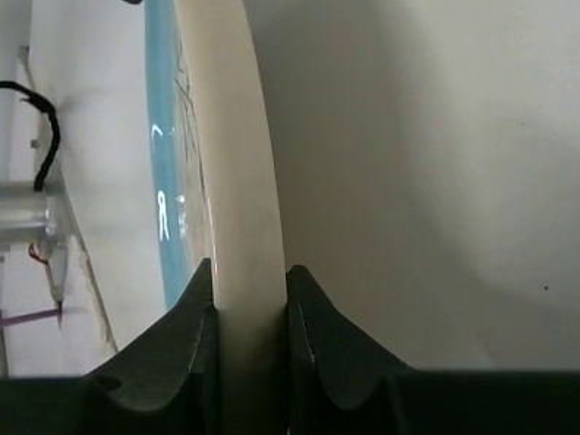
Please report the distance between the lens and the plate at pixel (213, 54). (in cm) Roughly is fine.
About 12 cm
From where the camera stands, is the surface at (523, 90) or the surface at (139, 270) closer?
The surface at (523, 90)
Work out how far the surface at (431, 166) is from the camera's viewpoint. (in cm) Roughly is fine.
About 14 cm
Distance of the surface at (280, 368) from the lens, in cm? Roughly is fine.
About 11 cm
Estimate the camera's range to the surface at (443, 0). (in cm) Roughly is fine.
About 14 cm
What distance separates the surface at (431, 166) from the plate at pixel (213, 54), in cm? Roughly is fine.
About 6 cm
When you look at this picture and think about how far things are from the camera, which would you say is nearer, the surface at (308, 221) or the surface at (189, 19)?
The surface at (189, 19)
